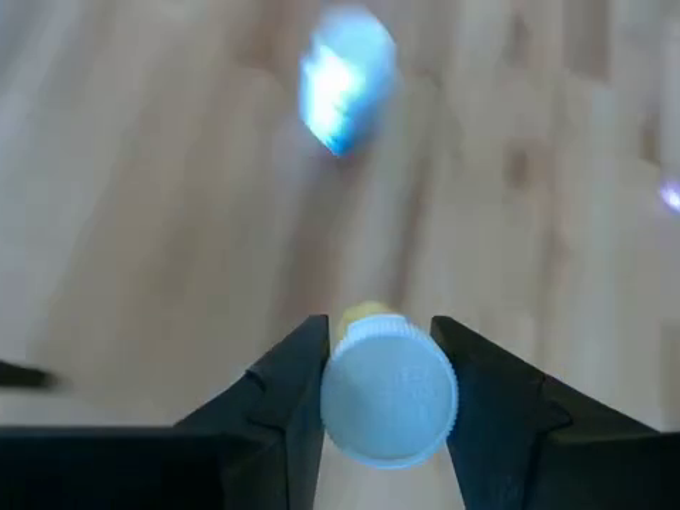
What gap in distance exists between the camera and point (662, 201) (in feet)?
1.134

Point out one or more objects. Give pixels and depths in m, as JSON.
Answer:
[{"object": "white cap", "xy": [388, 393], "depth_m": 0.080}]

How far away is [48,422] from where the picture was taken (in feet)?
0.871

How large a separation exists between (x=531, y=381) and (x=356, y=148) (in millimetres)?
280

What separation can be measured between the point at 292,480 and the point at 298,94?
31.8 cm

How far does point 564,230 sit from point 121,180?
0.313m

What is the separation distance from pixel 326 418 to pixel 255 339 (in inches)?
8.54

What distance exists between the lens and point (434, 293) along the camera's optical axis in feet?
1.013

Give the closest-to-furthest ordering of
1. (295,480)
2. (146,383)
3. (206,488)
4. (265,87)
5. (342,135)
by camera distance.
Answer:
1. (206,488)
2. (295,480)
3. (146,383)
4. (342,135)
5. (265,87)

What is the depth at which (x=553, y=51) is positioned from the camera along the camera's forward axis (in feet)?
1.238

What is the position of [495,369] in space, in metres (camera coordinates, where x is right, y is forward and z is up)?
(0.026, 0.077, -0.019)

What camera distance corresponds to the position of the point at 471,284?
31.3cm

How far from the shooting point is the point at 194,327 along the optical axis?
0.288 metres

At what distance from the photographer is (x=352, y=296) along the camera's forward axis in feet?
0.995

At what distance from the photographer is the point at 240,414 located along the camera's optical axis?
61 mm

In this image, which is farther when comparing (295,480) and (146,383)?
(146,383)

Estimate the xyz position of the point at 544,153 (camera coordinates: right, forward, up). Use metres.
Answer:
(0.156, 0.348, 0.077)

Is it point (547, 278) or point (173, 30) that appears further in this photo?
point (173, 30)
